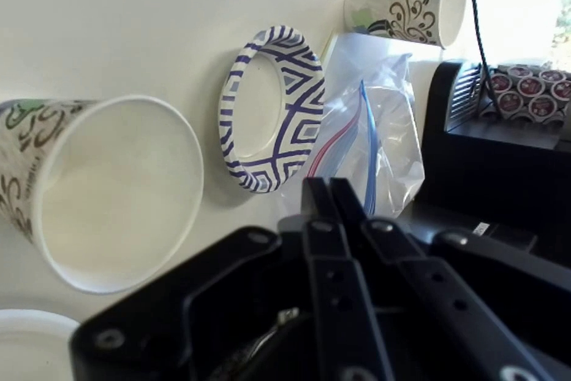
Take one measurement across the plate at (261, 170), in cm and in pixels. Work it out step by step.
Physical span ~ 14.6 cm
Opposite edges: (254, 192), (286, 26)
Apparent span = sqrt((286 - 254)**2 + (192 - 26)**2) = 169 px
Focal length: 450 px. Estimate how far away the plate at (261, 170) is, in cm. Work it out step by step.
Depth = focal length * physical span / apparent span = 450 * 14.6 / 169 = 38.9 cm
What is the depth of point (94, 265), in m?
0.214
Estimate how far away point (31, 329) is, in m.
0.281
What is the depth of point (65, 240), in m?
0.235
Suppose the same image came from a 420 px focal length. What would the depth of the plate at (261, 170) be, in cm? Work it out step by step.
Depth = focal length * physical span / apparent span = 420 * 14.6 / 169 = 36.3 cm
